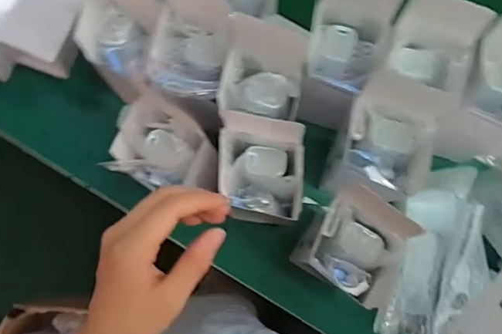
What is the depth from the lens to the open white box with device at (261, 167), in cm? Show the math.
Edge pixels: (261, 117), (261, 222)
True span parallel to the image plane ≈ 10.4 cm
Span in the image = 222 − 117 = 105 px
Focal length ≈ 470 px
Depth = focal length × true span ÷ span in the image = 470 × 10.4 ÷ 105 = 46.6 cm
